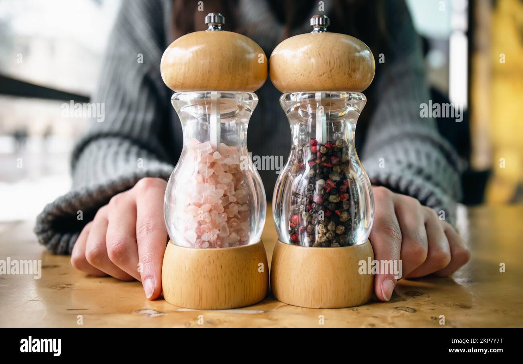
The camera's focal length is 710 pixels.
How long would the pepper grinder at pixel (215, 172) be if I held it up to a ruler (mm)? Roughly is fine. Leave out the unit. 166
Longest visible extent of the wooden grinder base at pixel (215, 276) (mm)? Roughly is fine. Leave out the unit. 60
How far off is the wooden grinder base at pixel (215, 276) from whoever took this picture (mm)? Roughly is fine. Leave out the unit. 394
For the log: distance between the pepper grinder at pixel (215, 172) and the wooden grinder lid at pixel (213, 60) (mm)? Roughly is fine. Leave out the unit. 62
